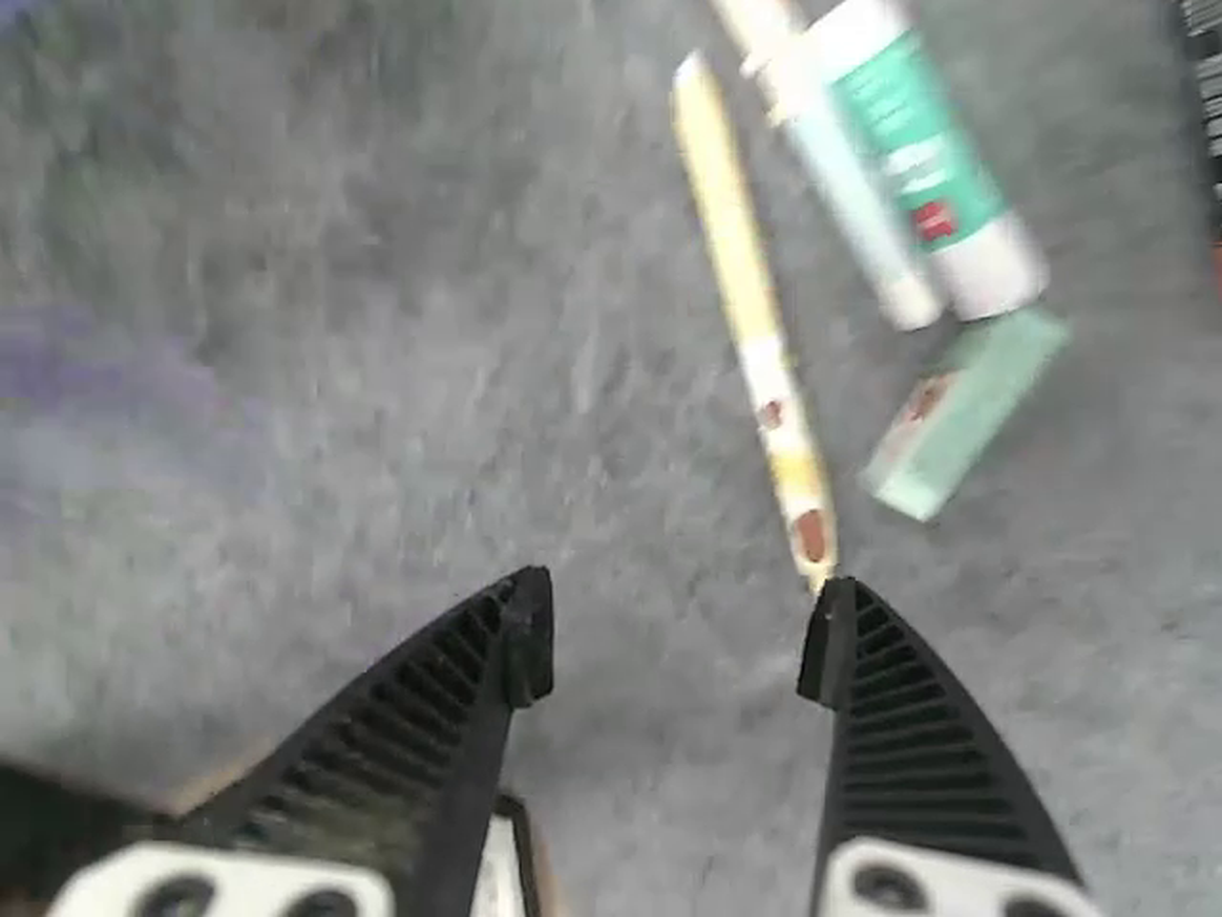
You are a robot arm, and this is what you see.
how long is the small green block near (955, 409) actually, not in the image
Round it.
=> 6 cm.
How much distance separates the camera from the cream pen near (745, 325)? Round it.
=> 23 cm.
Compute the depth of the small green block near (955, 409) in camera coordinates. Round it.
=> 22 cm.
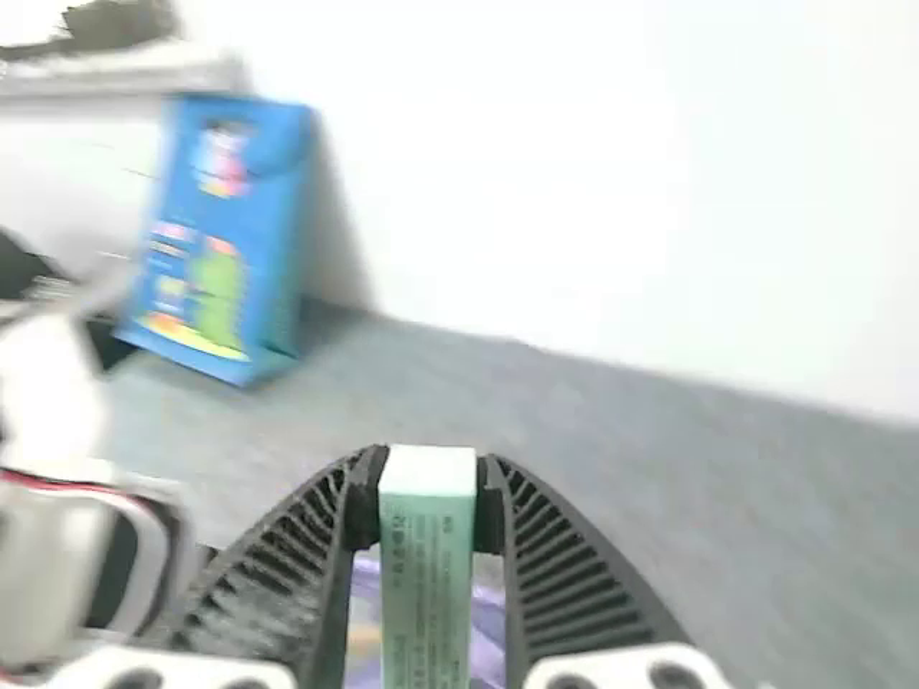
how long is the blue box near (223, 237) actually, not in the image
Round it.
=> 28 cm.
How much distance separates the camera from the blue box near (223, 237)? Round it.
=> 66 cm.
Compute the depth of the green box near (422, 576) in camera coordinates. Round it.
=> 12 cm.
